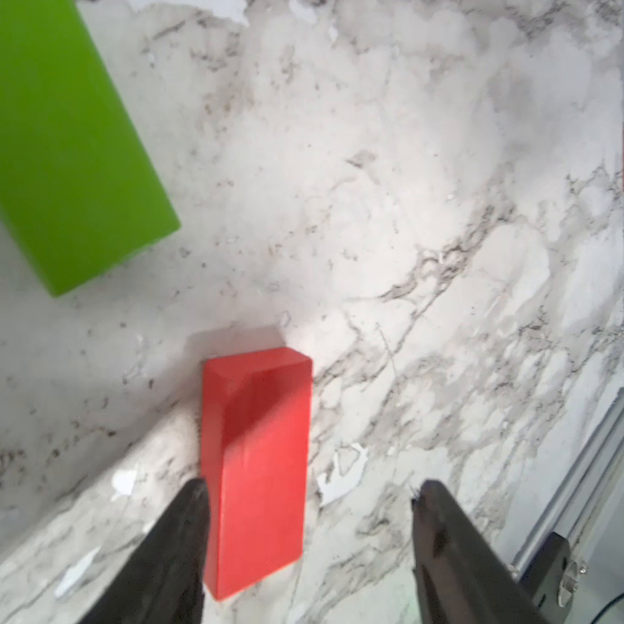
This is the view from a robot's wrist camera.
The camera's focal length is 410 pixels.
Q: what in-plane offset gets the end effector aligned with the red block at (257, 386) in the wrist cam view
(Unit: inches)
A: 0.6 inches left; 0.3 inches up
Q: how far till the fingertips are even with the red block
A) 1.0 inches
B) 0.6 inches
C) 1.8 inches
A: A
